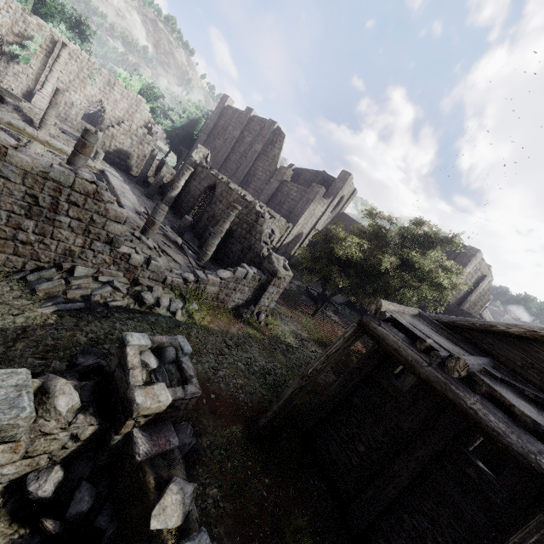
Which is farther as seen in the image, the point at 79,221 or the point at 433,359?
the point at 79,221

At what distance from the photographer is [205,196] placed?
862 inches

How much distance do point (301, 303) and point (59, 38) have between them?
33100mm

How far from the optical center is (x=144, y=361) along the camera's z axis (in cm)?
498

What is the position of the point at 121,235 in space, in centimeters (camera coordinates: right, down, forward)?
(-508, -125, 921)

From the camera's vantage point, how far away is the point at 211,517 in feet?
18.2

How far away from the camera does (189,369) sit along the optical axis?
5484 millimetres

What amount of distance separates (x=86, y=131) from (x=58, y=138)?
15.2 meters

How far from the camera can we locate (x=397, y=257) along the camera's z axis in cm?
1950

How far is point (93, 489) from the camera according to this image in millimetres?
4473

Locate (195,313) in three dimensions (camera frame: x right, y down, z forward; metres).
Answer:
(-3.30, 1.77, 11.66)

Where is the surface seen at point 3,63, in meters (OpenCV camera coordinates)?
(-23.89, -18.59, 24.23)

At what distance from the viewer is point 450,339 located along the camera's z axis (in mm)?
7617

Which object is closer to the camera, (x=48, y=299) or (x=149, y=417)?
(x=149, y=417)

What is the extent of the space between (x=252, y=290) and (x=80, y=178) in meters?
9.04

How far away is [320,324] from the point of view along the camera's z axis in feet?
71.1

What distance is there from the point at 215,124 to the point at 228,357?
36.8m

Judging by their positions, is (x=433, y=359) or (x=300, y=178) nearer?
(x=433, y=359)

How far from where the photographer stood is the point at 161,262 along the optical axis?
10836mm

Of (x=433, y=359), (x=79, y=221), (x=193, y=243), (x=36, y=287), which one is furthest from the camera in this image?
(x=193, y=243)

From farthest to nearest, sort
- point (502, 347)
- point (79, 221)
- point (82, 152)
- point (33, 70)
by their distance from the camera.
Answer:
point (33, 70) → point (82, 152) → point (79, 221) → point (502, 347)

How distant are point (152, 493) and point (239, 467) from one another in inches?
133

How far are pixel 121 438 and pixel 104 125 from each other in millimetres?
36228
